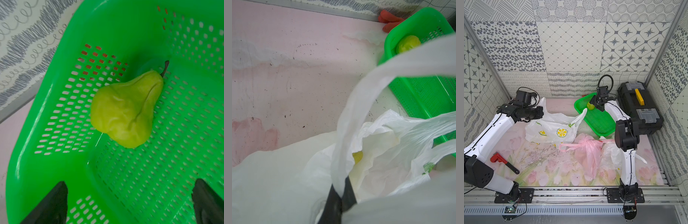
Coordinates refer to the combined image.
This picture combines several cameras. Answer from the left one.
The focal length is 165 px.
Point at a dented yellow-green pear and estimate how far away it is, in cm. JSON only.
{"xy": [126, 109], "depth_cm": 16.0}
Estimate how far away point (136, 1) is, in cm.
13.5
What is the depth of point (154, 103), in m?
0.18
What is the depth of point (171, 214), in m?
0.19
